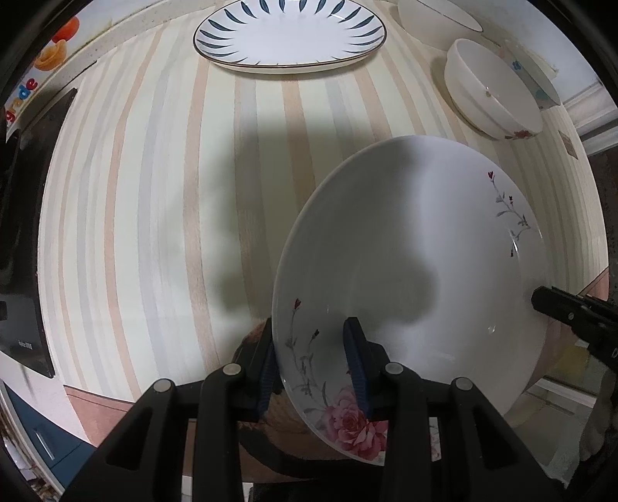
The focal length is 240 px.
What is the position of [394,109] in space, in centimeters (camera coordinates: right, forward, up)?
(7.3, 16.5, 13.4)

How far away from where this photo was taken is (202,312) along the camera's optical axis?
0.148 meters

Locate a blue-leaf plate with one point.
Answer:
(290, 34)

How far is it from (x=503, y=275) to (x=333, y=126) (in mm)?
175

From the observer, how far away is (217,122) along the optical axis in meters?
0.155

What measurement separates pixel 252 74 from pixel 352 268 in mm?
191

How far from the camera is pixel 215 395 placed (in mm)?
62

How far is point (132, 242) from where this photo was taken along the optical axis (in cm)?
14.6

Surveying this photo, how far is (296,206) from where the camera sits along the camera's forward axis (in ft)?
0.511

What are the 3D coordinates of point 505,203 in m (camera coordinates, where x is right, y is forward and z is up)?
(0.132, 0.117, 0.040)

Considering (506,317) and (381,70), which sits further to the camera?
(381,70)

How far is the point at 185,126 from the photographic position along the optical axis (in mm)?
153

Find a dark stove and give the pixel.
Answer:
(23, 239)

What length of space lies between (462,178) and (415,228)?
0.046 m

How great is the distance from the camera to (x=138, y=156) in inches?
5.86

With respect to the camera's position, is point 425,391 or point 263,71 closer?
point 425,391

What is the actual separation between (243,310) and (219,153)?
0.115 metres

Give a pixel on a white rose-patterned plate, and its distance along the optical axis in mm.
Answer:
(417, 270), 147 mm

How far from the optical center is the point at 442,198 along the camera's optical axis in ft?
0.422
